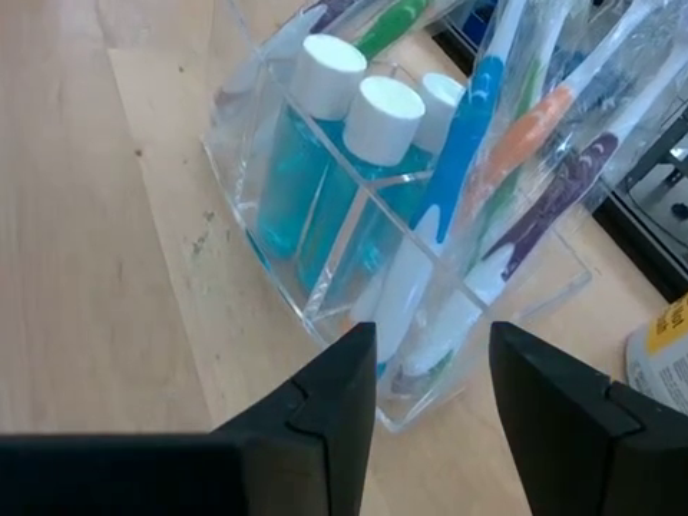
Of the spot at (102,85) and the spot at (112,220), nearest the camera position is the spot at (112,220).
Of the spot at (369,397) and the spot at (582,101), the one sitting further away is the spot at (582,101).
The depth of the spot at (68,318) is 168 mm.
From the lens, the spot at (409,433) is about 177 mm away.
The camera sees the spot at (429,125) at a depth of 154 mm.
